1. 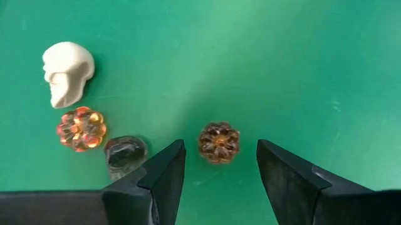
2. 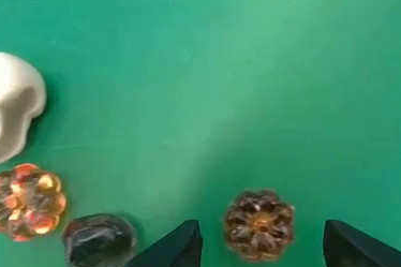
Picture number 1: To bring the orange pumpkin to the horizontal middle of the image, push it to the right.
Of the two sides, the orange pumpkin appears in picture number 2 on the left.
